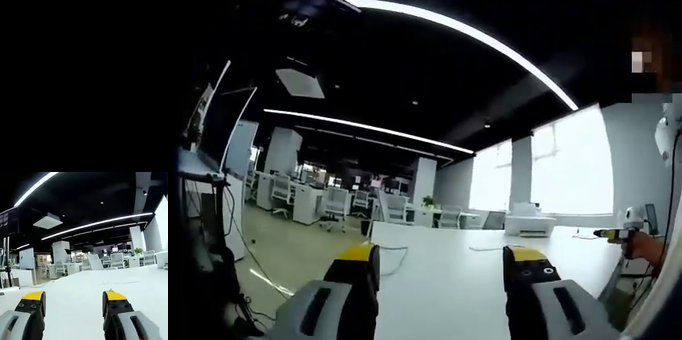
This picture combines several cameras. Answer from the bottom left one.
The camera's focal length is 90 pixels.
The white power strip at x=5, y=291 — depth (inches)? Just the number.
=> 15.5
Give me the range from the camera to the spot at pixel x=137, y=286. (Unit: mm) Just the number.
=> 427
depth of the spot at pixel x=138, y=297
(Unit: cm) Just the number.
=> 30.4
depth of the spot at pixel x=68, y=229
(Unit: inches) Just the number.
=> 174.4
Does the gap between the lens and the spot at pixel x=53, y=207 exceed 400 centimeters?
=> no
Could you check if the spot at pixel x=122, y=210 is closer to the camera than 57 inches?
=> no
